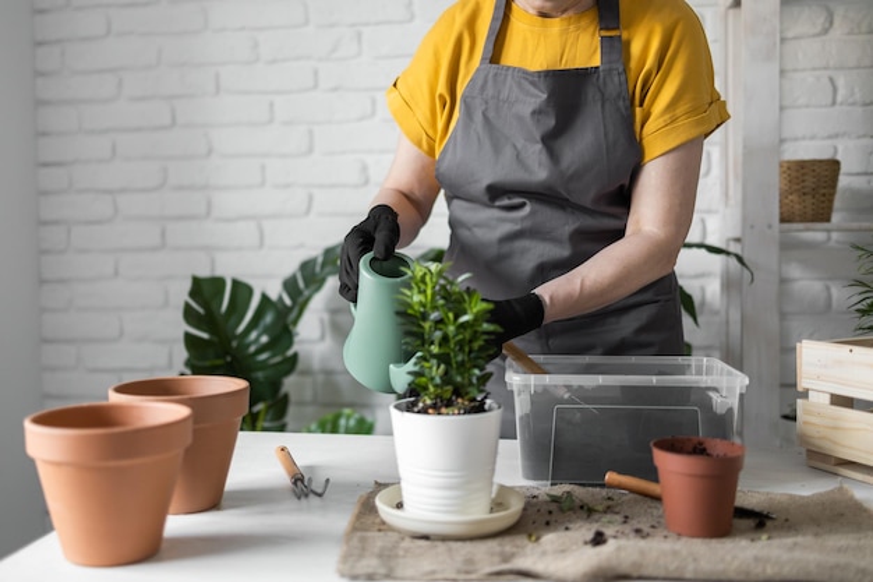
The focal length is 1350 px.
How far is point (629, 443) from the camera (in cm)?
177.5
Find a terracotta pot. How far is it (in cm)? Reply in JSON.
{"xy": [109, 475], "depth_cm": 144.8}
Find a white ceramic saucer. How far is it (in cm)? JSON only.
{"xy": [452, 524], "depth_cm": 152.9}
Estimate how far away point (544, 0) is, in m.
2.234
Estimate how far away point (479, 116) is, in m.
2.304
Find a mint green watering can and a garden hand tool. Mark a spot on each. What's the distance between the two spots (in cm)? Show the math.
Mint green watering can: at (380, 325), depth ≈ 180.0 cm
Garden hand tool: at (656, 493), depth ≈ 164.8 cm
Gap across the image ≈ 39.9 cm
Depth gap = 180.0 - 164.8 = 15.2 cm
Straight-line distance = sqrt(gap across the image^2 + depth gap^2) = sqrt(39.9^2 + 15.2^2) = 42.7 cm
